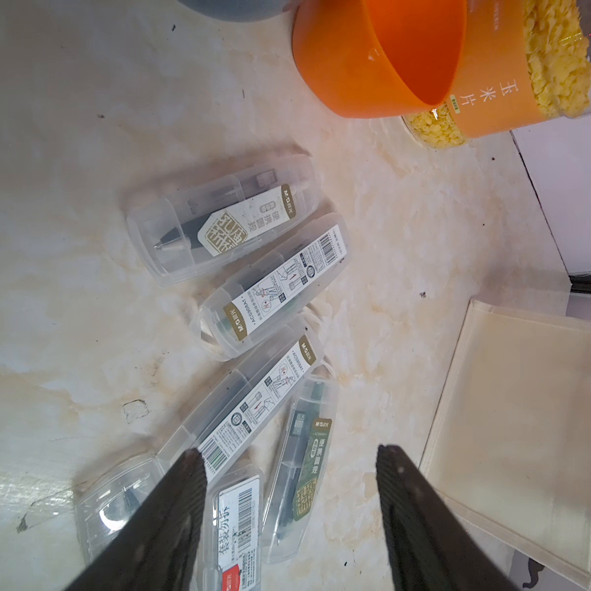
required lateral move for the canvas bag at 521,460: right
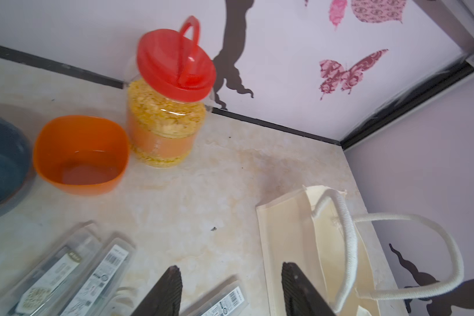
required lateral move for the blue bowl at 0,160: left
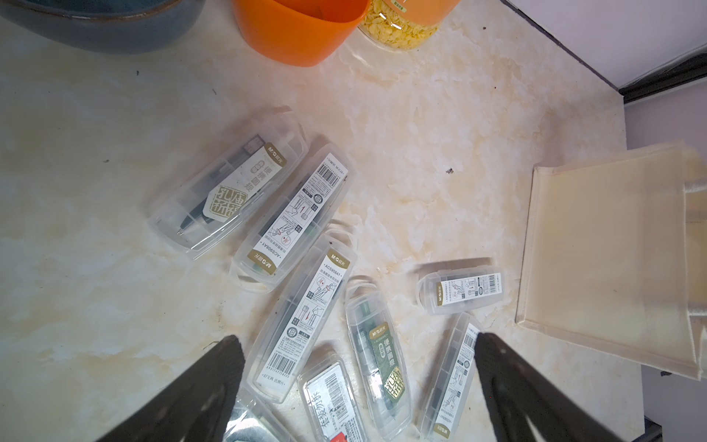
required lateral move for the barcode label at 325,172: left
